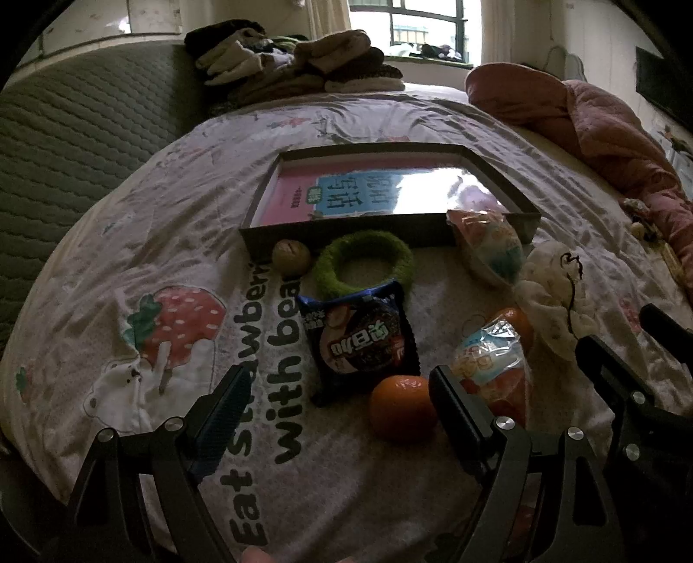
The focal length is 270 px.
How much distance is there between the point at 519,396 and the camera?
0.095 metres

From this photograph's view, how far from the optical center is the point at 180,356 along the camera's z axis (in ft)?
0.558

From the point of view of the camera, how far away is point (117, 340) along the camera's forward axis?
0.578 ft

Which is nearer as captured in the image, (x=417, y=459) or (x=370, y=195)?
(x=417, y=459)

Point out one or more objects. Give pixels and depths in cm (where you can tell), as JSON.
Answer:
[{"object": "walnut", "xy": [291, 256], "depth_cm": 20.6}, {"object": "cream scrunchie", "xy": [550, 294], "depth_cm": 13.0}, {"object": "dark snack packet", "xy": [359, 342], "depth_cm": 14.5}, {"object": "shallow dark box", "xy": [390, 227], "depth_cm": 21.4}, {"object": "green fuzzy ring", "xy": [364, 264]}]

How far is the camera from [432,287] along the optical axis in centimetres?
19.5

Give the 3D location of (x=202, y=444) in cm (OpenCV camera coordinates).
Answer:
(-4.2, 4.4, 6.4)

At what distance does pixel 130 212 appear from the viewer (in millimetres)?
342

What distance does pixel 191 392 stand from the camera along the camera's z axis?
6.01 inches

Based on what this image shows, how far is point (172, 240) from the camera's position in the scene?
0.901 feet

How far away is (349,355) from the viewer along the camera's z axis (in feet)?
0.472

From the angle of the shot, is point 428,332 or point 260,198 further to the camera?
point 260,198

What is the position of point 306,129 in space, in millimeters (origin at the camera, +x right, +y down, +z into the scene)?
(-81, -371, 506)

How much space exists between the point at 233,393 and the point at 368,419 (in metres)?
0.080

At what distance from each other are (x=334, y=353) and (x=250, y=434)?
71 mm

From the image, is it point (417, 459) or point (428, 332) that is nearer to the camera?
point (417, 459)

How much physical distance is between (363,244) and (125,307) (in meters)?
0.230

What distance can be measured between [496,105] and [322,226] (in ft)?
2.835
